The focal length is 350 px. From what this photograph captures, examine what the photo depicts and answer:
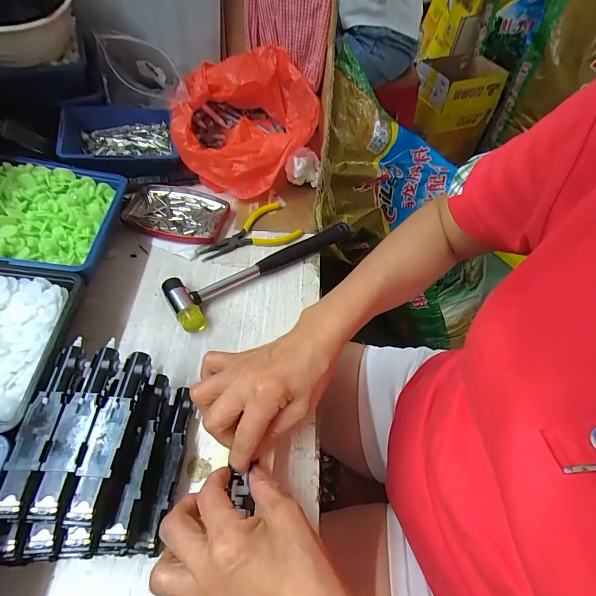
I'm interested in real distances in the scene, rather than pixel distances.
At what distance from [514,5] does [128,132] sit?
5.326ft

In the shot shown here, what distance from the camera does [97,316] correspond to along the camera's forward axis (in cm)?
36.6

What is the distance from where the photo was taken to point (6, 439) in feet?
0.786

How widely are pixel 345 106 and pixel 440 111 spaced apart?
0.944 metres

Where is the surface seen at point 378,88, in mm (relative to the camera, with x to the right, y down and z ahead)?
(251, -652, 1073)

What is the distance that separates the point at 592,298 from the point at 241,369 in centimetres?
22.2

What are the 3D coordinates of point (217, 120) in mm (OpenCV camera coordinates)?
(-130, -286, 556)

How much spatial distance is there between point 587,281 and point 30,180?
0.485 meters

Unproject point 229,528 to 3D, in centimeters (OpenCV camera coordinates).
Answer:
(-3.9, 13.0, 19.5)

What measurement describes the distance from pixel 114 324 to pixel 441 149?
5.428 ft

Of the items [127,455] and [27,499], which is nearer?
[27,499]

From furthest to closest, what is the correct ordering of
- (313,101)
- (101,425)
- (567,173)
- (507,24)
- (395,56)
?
(507,24) → (395,56) → (313,101) → (101,425) → (567,173)

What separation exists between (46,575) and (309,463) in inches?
7.98

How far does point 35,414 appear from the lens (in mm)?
250

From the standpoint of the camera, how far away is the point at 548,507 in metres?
0.185

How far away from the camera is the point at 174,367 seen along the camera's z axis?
1.106 feet

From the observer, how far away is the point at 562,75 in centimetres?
124.3

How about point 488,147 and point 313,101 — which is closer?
point 313,101

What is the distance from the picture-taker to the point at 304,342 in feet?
0.899

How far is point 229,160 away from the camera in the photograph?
42.7 centimetres

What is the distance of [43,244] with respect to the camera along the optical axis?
341 millimetres

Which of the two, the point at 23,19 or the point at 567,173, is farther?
the point at 23,19

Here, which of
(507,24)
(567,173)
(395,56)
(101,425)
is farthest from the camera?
(507,24)
